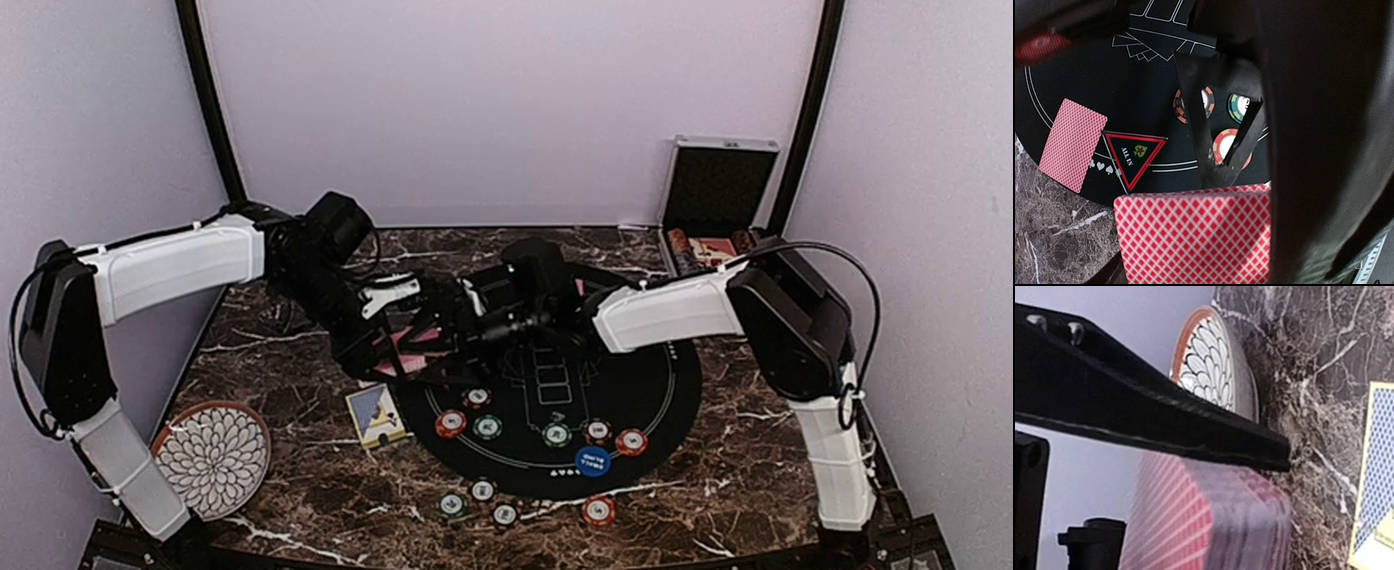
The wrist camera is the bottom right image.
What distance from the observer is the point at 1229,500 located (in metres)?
0.073

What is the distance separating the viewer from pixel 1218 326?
1.321 feet

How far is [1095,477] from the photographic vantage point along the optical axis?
0.618 metres

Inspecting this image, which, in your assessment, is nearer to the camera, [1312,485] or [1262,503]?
[1262,503]

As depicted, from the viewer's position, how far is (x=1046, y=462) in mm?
152

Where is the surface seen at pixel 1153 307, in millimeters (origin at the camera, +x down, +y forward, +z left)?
(-138, 528, 58)

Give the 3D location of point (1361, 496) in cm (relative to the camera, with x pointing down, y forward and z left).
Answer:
(3.2, 21.4, -7.5)

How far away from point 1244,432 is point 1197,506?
2.7 cm

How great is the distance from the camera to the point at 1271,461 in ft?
0.324

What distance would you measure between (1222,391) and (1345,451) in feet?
0.611

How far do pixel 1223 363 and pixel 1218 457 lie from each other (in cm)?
32.5

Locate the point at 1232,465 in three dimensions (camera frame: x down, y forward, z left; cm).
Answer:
(0.8, 9.5, -0.6)

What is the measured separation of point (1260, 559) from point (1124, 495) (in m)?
0.587

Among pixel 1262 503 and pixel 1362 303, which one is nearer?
pixel 1262 503

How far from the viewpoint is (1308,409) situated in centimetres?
30.5

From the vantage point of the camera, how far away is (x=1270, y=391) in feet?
1.178

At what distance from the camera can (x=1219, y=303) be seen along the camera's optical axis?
1.566 feet

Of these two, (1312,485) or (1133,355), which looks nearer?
(1133,355)

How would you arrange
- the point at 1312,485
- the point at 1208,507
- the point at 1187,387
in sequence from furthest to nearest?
the point at 1187,387 → the point at 1312,485 → the point at 1208,507

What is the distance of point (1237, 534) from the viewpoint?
2.71 inches

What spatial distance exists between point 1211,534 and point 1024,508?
0.096 metres

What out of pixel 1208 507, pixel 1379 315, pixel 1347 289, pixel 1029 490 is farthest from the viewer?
pixel 1347 289

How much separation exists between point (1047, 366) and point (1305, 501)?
246mm
